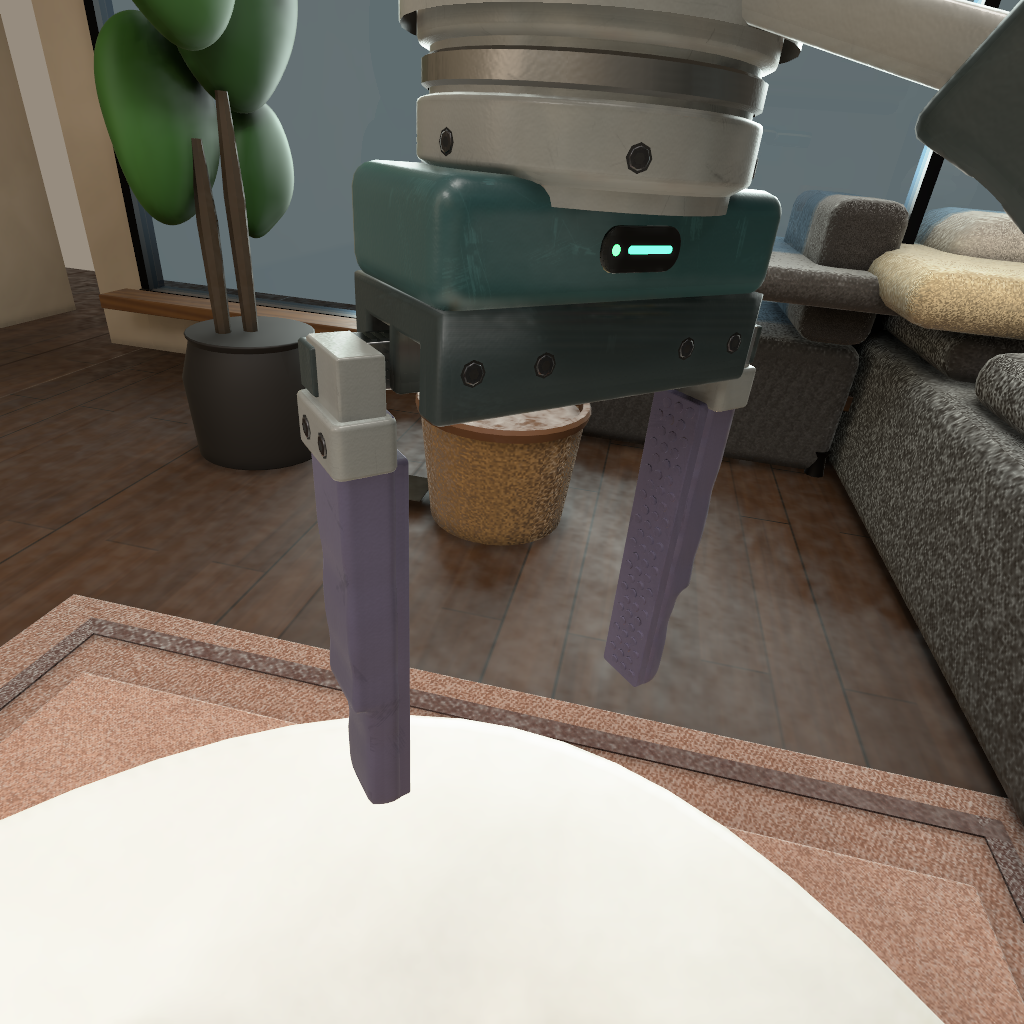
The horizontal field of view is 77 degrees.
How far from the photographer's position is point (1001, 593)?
106.2cm

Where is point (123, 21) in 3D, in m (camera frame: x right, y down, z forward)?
(-0.800, -1.009, 1.314)

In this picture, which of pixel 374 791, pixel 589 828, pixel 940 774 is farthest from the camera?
pixel 940 774

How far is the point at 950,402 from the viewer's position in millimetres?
1399

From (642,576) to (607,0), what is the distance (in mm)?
146

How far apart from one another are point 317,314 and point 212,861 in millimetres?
2218

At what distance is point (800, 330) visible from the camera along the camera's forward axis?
1.86 m

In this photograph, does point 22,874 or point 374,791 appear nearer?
point 374,791

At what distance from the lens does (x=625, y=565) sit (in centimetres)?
20.4

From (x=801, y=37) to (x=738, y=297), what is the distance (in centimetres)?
5.7

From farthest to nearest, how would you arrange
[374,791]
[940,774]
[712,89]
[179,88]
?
1. [179,88]
2. [940,774]
3. [374,791]
4. [712,89]

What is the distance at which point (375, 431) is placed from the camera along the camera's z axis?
115 millimetres

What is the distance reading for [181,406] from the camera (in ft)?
6.96

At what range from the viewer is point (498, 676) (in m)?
1.15

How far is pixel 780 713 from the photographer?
112.0 centimetres

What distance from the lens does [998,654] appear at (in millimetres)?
1042

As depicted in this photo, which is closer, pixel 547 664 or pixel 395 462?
pixel 395 462

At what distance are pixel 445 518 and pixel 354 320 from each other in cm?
109.6

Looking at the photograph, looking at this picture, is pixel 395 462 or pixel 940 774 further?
pixel 940 774

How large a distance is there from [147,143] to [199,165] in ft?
0.44

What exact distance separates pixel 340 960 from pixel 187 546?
4.179 ft

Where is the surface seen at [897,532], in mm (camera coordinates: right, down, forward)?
(896, 48, 1483)

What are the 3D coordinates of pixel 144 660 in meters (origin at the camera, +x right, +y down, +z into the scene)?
(-0.629, 0.254, 1.093)
